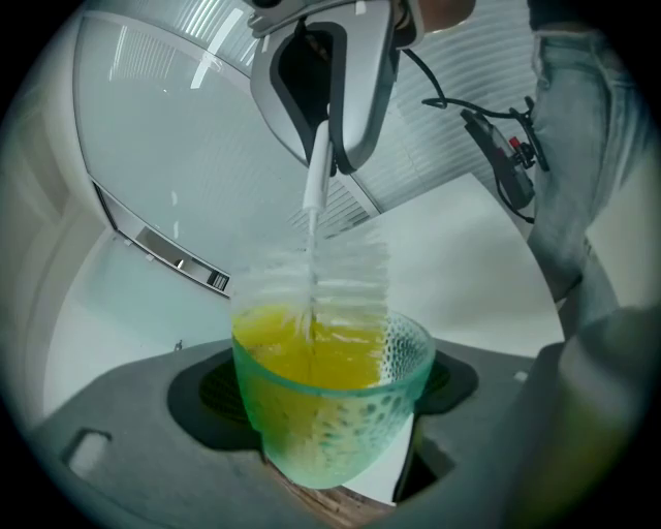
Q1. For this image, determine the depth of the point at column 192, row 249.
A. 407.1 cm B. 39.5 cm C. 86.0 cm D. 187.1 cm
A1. C. 86.0 cm

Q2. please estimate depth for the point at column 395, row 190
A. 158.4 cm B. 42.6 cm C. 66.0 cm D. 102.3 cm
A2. B. 42.6 cm

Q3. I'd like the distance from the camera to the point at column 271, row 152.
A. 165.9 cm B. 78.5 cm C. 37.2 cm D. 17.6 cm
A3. C. 37.2 cm

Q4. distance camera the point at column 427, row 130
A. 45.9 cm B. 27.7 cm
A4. B. 27.7 cm

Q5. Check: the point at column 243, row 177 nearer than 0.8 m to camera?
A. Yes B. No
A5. A. Yes

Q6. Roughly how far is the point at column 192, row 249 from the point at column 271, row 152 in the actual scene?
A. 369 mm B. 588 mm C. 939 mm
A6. C. 939 mm

